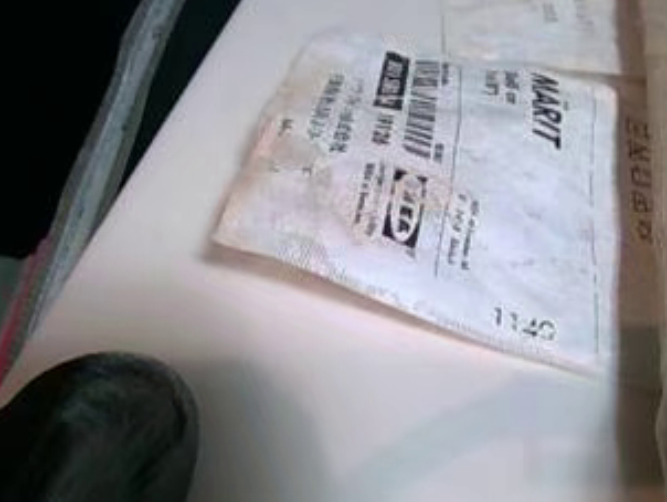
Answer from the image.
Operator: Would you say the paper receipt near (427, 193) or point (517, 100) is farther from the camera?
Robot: Farther: point (517, 100)
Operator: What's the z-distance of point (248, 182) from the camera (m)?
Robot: Somewhere near 0.129 m.
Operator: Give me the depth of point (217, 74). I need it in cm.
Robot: Around 15.1 cm.
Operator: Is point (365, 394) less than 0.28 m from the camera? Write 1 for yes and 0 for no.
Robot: 1
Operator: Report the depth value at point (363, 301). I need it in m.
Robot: 0.121 m from the camera.
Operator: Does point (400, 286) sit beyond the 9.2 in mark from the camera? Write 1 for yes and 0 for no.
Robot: 0
